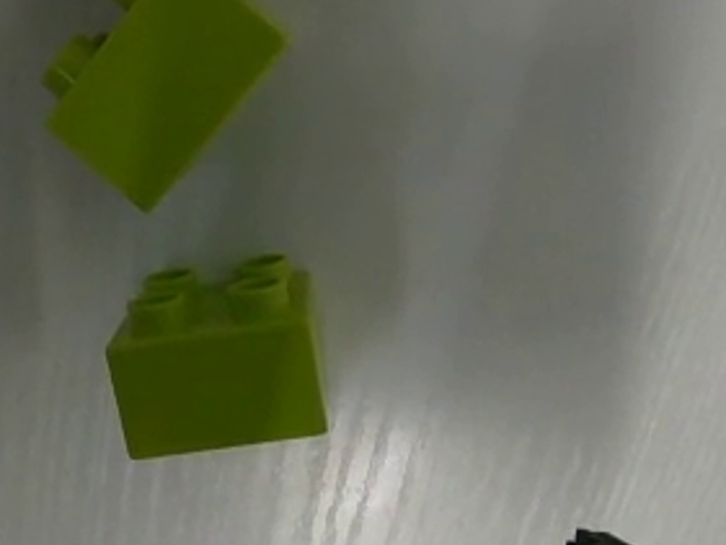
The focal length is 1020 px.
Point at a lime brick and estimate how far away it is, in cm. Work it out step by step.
Location: (215, 365)
Opposite edges: (109, 371), (316, 342)
Size in pixels = √((316 - 109)² + (371 - 342)²) = 209 px
Actual size ≈ 3.2 cm
Distance = focal length × actual size / size in pixels = 1020 × 3.2 / 209 = 15.6 cm
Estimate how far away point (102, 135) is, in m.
0.142
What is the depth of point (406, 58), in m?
0.167
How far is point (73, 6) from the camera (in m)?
0.165
